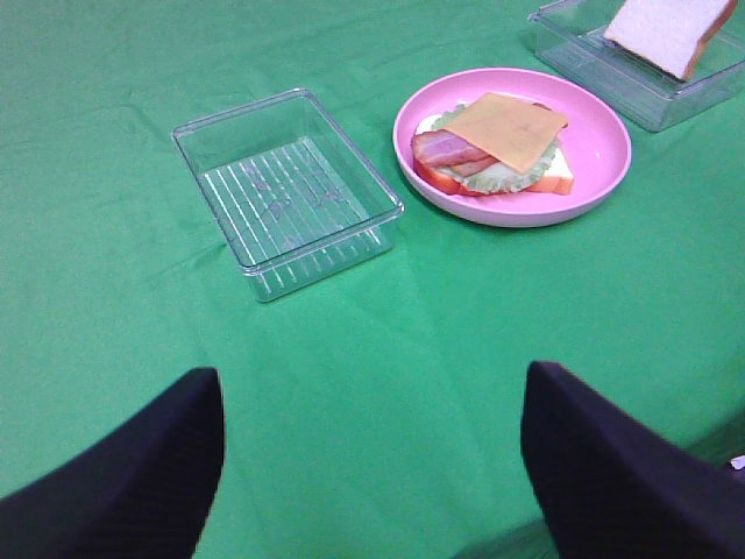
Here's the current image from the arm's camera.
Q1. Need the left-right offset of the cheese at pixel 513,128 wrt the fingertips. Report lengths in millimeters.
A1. Maybe 135 millimeters to the right.

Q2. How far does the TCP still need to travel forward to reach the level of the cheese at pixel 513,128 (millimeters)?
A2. About 420 millimeters.

